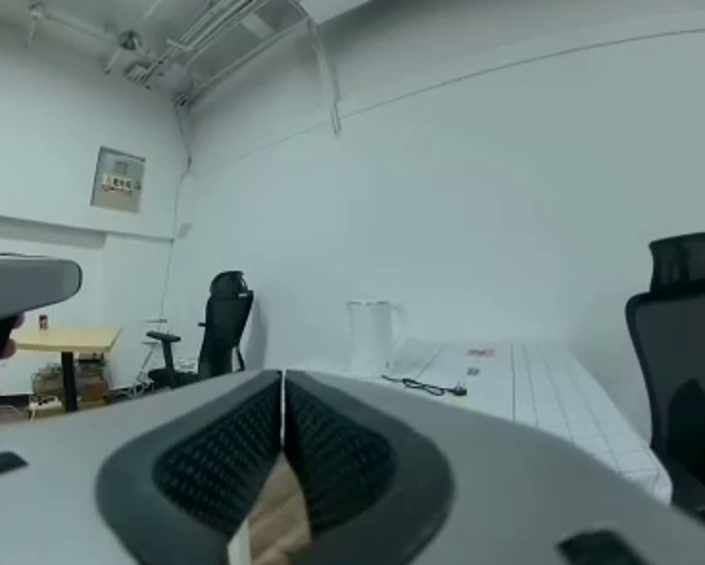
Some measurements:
- I want to know how far point x=425, y=141 is from the camera. Use m.
= 1.43
- I want to know how far point x=106, y=185 is from the camera. Use m.
= 1.72
- I want to know how far point x=146, y=375 is from the camera. Use m.
= 2.15
